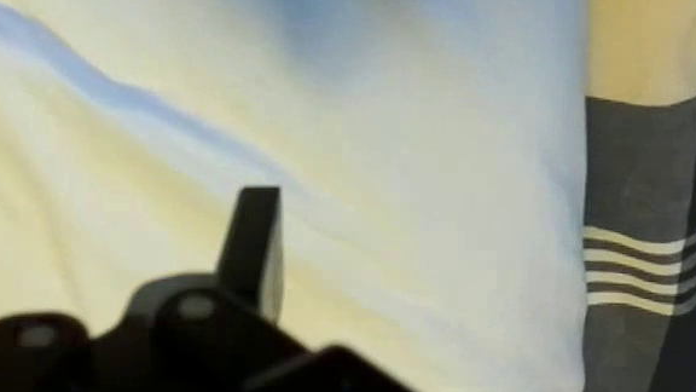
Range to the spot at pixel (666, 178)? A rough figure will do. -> It's 33 centimetres away.
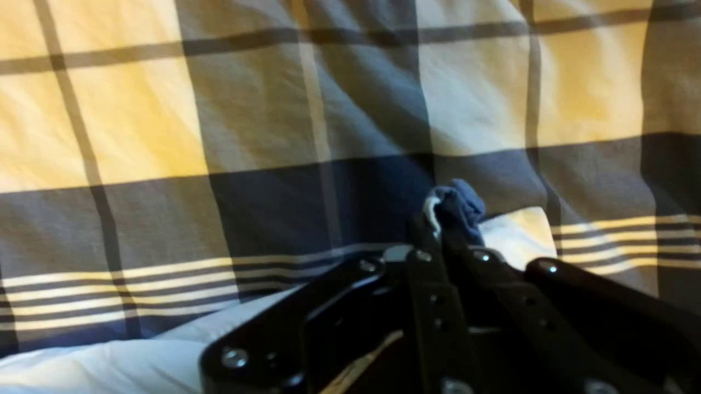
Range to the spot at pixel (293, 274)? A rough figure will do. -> It's 28 centimetres away.
